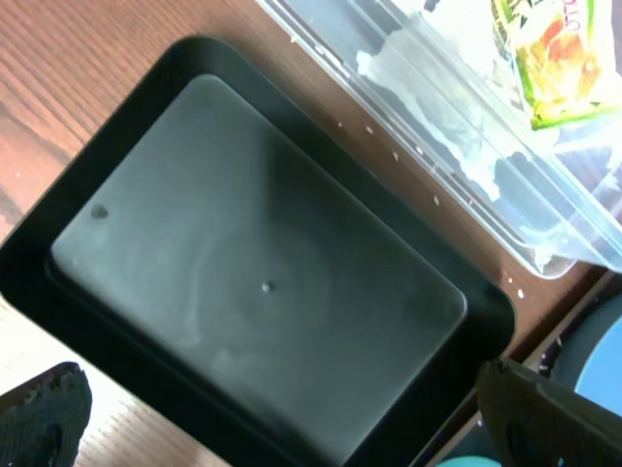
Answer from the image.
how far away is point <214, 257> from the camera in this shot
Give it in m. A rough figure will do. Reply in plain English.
Along the camera's viewing axis, point <214, 257> is 0.27 m out.
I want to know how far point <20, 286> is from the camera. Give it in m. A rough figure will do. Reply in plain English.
Point <20, 286> appears at a camera distance of 0.23 m.
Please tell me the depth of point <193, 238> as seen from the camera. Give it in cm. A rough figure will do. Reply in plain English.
In this image, the depth of point <193, 238> is roughly 27 cm.
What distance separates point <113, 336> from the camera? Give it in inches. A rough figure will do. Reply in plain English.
Point <113, 336> is at a depth of 10 in.
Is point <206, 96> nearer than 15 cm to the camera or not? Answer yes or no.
No
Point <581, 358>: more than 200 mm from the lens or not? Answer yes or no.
Yes
